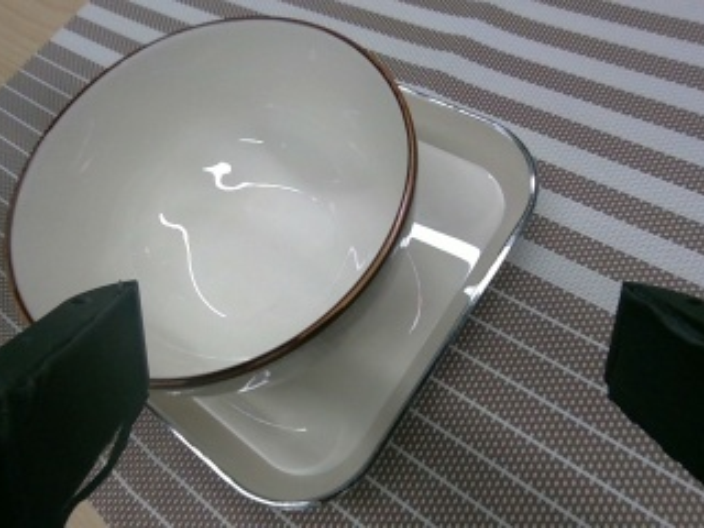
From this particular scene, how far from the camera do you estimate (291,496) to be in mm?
144

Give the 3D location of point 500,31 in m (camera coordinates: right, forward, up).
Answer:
(0.068, 0.221, 0.107)

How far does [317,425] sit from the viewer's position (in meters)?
0.161

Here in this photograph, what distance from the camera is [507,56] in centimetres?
21.5

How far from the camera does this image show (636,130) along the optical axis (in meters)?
0.189

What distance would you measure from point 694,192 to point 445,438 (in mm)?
125

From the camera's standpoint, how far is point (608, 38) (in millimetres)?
210

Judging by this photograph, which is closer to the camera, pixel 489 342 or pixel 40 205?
pixel 40 205

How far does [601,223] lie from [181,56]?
15.7 centimetres

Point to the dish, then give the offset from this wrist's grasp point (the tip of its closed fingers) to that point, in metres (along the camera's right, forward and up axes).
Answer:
(463, 207), offset (0.038, 0.073, 0.028)

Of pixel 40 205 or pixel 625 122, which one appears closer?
pixel 40 205

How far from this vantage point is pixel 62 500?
0.204ft

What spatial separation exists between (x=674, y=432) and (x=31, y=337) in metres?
0.097

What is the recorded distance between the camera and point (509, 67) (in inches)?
8.34

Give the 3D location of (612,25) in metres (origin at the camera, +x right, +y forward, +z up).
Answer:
(0.114, 0.212, 0.105)

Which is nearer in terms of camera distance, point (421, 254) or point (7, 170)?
point (421, 254)

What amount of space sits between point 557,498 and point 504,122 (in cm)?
14.1

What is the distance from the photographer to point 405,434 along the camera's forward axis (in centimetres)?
15.7
